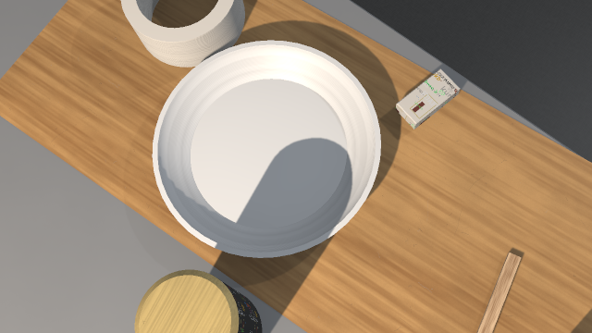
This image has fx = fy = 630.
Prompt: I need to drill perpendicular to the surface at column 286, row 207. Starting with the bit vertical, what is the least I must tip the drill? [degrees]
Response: Around 0°.

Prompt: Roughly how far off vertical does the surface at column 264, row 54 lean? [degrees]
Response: Around 47°.

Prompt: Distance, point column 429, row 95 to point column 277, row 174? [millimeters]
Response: Around 146 mm.

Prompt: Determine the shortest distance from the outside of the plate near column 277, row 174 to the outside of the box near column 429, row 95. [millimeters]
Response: Around 25 mm.

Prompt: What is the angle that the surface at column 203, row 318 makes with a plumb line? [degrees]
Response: Around 90°.

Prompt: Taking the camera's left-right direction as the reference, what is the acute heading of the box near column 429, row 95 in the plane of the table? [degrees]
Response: Around 39°.

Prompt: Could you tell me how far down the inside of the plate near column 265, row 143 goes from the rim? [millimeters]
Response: Around 20 mm.

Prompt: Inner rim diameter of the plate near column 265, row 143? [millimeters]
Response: Around 182 mm.

